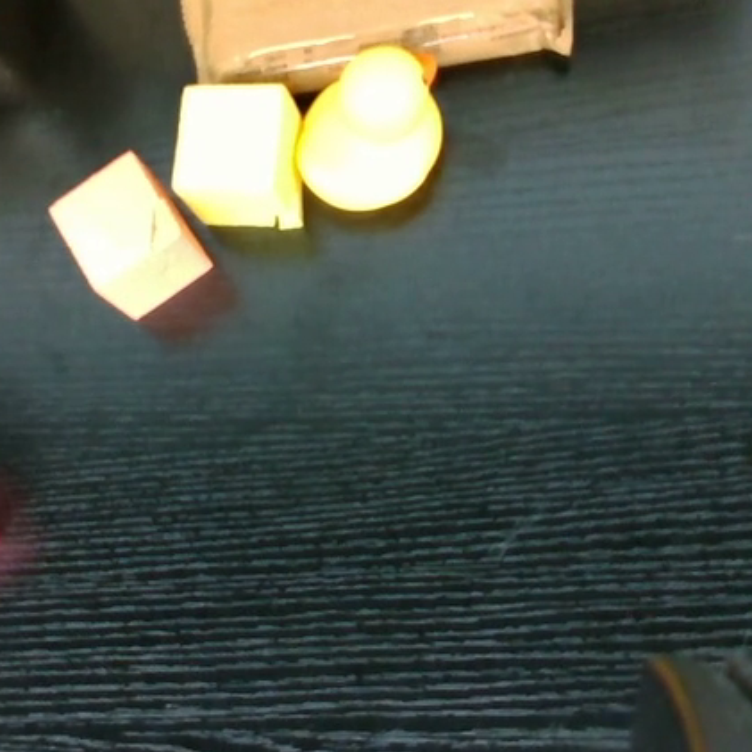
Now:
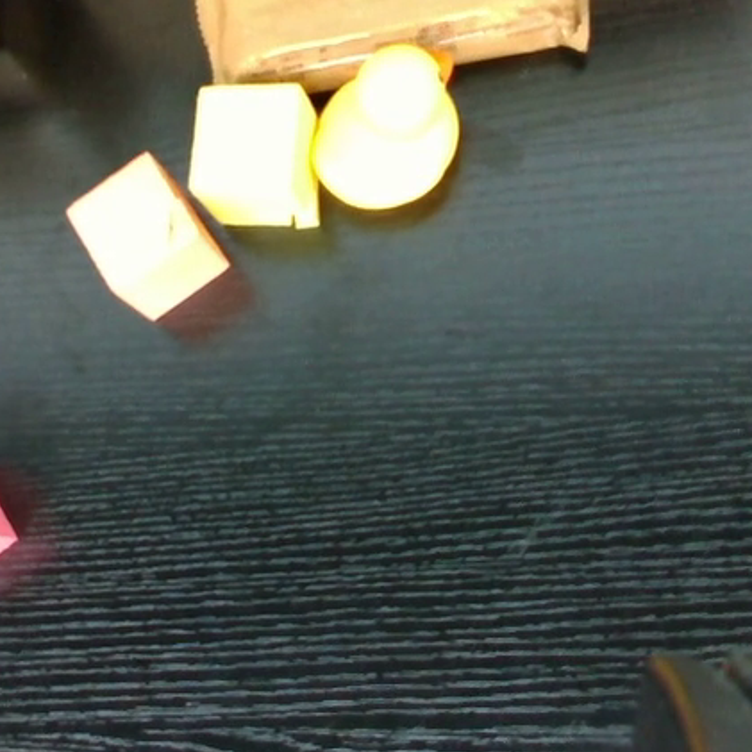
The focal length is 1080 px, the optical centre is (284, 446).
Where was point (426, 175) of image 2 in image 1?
[408, 178]
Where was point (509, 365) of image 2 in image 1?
[491, 368]
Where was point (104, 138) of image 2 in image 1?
[87, 137]
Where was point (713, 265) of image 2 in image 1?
[694, 270]
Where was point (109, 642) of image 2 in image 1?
[90, 643]
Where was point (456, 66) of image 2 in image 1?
[440, 69]
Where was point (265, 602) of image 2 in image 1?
[245, 604]
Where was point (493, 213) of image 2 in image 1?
[476, 216]
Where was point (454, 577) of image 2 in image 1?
[434, 580]
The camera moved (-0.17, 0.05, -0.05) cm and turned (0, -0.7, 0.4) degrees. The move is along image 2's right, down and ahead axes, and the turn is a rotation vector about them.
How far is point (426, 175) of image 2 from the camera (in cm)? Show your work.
Same point in image 1: (408, 178)
Lens distortion: small
Without the rotation = (408, 178) rotated by (0, 0.7, -0.4) degrees = (420, 177)
Shift in x = 420 - 426 = -6 px, too small to triangulate
Estimated depth: about 36.7 cm
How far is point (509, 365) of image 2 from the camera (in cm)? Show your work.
Same point in image 1: (491, 368)
Lens distortion: small
Without the rotation = (491, 368) rotated by (0, 0.7, -0.4) degrees = (504, 366)
Shift in x = 504 - 509 = -5 px, too small to triangulate
Estimated depth: about 36.5 cm
